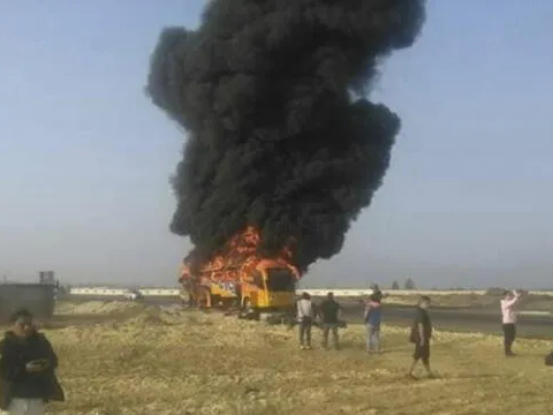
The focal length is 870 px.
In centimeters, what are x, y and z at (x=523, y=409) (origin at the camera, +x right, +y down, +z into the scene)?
(373, 305, 1312)

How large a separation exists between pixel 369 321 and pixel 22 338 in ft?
49.2

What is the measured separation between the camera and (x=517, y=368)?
1879 centimetres

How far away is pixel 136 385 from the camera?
16.2 metres

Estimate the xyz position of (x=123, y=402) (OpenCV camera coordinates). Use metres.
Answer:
(-2.48, 3.17, 14.18)

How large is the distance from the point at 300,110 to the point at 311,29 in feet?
14.2

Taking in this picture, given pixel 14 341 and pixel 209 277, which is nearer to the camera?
pixel 14 341

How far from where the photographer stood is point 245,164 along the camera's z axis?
141 ft

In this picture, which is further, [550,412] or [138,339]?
[138,339]

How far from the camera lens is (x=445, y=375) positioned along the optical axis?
17583mm

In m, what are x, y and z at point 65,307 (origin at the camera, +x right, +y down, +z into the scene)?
(-15.29, 7.21, 63.19)

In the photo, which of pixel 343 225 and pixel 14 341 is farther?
pixel 343 225

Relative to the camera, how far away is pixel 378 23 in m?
43.0

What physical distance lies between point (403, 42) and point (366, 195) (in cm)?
812

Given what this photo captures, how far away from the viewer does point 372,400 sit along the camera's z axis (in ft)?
46.1

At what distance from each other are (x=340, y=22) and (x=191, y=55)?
8252 millimetres

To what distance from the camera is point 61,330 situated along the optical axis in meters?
32.3

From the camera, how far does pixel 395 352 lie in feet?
75.9

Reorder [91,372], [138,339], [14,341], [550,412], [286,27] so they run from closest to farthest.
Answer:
1. [14,341]
2. [550,412]
3. [91,372]
4. [138,339]
5. [286,27]

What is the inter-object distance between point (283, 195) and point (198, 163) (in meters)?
6.21

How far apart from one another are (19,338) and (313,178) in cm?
3508

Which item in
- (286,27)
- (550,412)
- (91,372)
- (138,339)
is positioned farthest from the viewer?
(286,27)

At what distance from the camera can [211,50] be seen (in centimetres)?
4456
